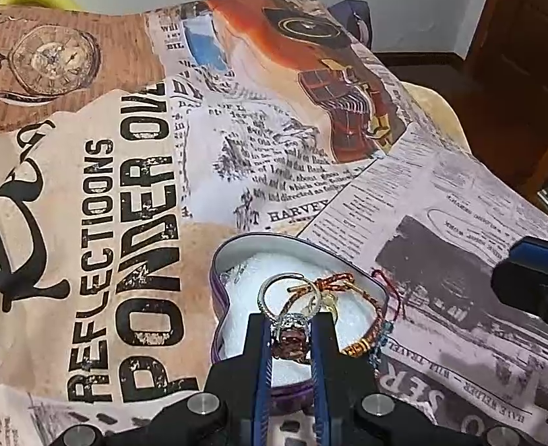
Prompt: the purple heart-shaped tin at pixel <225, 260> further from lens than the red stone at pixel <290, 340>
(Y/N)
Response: Y

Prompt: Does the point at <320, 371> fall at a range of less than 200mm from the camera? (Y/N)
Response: Y

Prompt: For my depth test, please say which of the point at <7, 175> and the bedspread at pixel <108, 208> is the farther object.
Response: The point at <7, 175>.

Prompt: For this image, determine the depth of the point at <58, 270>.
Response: It's about 231mm away.

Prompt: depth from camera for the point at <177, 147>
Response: I'd say 314mm.

